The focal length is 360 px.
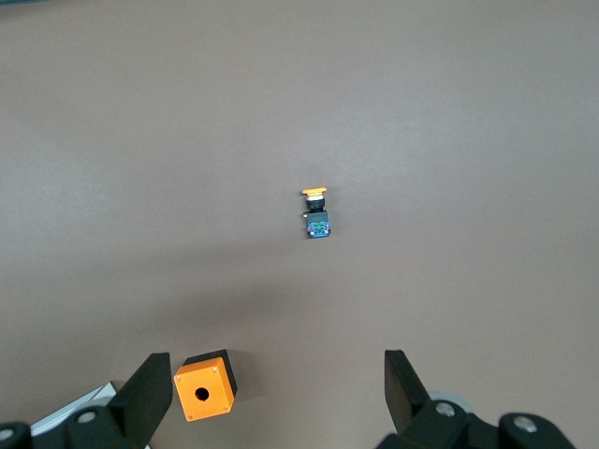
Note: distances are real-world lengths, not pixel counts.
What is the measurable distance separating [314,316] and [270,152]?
0.28m

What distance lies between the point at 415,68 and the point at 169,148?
41.1cm

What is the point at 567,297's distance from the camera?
597mm

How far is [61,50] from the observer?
573mm

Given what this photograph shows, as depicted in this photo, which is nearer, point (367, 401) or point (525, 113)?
point (525, 113)

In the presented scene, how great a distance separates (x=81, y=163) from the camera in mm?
588

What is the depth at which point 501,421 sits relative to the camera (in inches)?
3.86

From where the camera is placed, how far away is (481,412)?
2.026ft

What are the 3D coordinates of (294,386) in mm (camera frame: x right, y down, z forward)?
(-13, 275, 618)

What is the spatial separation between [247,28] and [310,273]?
403mm

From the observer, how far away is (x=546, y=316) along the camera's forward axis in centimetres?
60.1

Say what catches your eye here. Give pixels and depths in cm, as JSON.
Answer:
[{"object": "yellow-orange-capped button", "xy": [315, 213], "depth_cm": 56.5}]

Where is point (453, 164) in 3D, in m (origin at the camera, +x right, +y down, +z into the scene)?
(0.244, -0.100, 0.581)

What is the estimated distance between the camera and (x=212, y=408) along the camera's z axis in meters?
0.56

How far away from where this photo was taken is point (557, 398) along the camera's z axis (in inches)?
24.15

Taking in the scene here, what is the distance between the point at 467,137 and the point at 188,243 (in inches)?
19.04

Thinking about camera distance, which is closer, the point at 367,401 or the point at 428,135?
the point at 428,135
